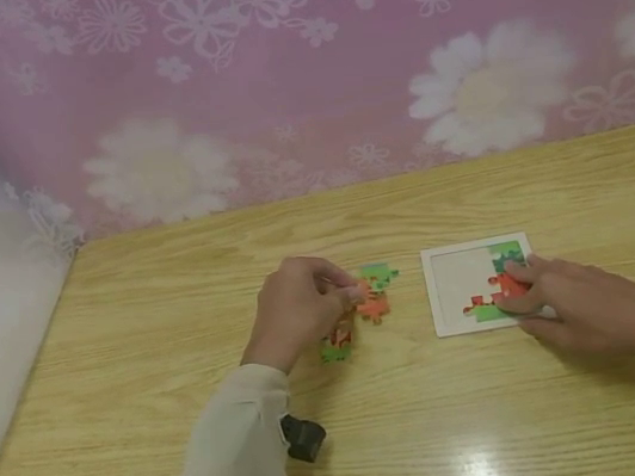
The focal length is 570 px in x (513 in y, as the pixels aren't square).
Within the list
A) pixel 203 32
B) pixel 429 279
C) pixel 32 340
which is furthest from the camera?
pixel 32 340

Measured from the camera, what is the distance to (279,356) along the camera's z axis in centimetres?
48.0

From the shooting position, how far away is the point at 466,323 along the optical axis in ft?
1.785

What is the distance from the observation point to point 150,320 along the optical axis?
67.3 centimetres

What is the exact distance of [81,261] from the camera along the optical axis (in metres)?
0.768

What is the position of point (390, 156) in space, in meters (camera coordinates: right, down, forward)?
(0.087, -0.107, 0.669)

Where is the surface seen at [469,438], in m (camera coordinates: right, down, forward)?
(0.122, 0.176, 0.483)

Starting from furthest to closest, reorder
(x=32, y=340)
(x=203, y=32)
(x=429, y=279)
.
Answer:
(x=32, y=340) > (x=429, y=279) > (x=203, y=32)

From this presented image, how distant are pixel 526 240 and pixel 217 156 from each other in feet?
1.176

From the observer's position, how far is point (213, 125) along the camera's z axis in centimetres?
62.5

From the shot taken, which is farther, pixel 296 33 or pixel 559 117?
pixel 559 117

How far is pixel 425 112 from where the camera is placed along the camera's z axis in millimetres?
612

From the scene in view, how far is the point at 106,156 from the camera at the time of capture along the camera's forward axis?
666 millimetres

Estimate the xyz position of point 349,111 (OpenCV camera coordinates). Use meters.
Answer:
(0.035, -0.153, 0.610)

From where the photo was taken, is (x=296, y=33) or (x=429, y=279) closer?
(x=296, y=33)

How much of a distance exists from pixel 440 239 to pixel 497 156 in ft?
0.473

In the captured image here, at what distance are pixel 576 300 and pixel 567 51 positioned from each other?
0.291 metres

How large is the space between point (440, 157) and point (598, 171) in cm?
17.5

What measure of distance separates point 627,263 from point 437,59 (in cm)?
28.4

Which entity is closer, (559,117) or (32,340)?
(559,117)

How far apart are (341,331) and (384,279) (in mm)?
74

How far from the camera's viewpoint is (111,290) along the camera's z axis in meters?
0.721

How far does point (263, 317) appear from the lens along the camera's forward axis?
50.7 cm
